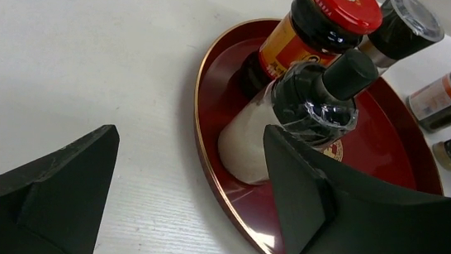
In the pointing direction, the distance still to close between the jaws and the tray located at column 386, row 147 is 11.6cm.
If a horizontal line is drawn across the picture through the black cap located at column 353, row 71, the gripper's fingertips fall below it.
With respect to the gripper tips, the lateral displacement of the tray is 23.0cm right.
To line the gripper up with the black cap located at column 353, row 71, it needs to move 9.5cm right.
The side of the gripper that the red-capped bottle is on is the right.
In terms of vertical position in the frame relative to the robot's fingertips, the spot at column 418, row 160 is further down.
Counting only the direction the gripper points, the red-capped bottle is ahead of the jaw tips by 11.4cm.
